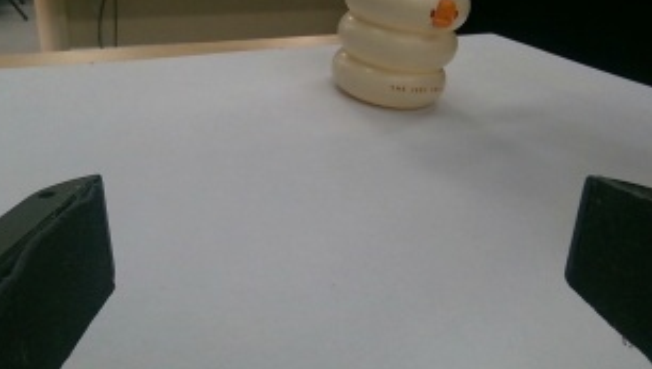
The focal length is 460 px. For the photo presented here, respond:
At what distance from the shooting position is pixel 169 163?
0.900 ft

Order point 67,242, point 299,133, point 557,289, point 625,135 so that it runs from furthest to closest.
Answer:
1. point 625,135
2. point 299,133
3. point 557,289
4. point 67,242

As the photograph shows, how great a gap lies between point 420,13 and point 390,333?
25.4 centimetres

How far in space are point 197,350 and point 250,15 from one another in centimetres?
169.2

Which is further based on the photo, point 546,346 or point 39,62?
point 39,62

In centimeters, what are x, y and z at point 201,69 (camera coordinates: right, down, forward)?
(-11.5, -10.6, 41.9)

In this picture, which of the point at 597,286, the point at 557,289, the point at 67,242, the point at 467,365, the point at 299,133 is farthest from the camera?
the point at 299,133

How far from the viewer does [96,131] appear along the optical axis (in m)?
0.293

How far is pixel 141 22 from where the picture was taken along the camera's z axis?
4.890 ft

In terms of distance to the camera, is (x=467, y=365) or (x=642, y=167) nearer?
(x=467, y=365)

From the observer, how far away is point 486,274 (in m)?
0.237

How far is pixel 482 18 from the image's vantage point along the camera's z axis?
1068 mm

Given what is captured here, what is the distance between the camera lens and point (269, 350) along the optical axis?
17.5cm

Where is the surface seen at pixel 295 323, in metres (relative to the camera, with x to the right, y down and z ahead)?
(-0.013, 0.057, 0.189)

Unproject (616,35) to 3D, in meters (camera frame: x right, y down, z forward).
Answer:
(0.481, -0.248, 0.803)

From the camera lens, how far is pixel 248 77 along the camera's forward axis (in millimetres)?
419

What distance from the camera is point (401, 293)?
8.43 inches

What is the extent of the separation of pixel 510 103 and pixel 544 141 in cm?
8.2

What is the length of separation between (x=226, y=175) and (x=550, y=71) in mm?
474

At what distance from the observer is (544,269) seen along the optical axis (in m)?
0.247

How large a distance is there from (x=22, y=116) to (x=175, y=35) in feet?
4.610

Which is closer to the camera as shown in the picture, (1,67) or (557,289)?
(557,289)

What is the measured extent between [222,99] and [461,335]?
25.8 cm
